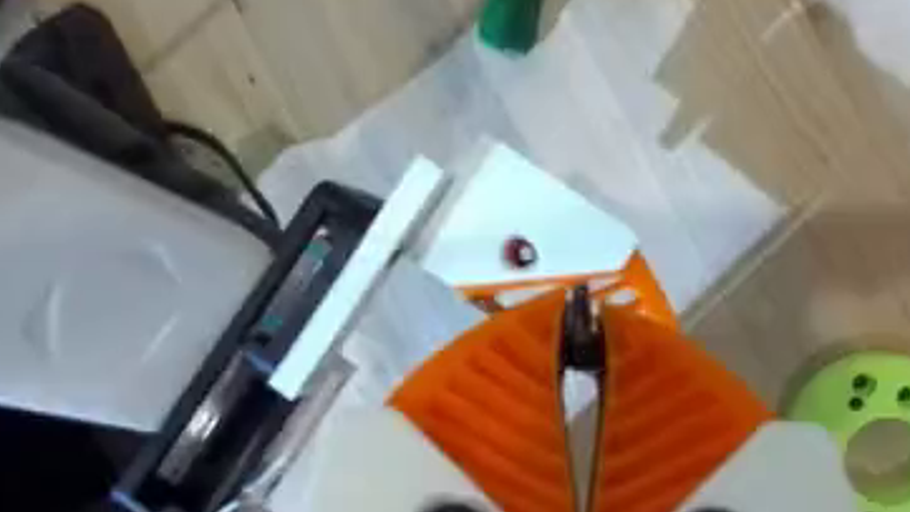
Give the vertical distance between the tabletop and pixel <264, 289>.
19.9 centimeters
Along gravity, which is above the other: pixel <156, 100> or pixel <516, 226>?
pixel <516, 226>
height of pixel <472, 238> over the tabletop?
18.0 centimeters
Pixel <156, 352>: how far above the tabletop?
21.7 centimeters
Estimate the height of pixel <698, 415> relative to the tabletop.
31.4 centimeters
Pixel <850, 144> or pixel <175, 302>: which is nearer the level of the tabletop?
pixel <850, 144>
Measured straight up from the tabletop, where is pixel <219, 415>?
19.5 centimeters
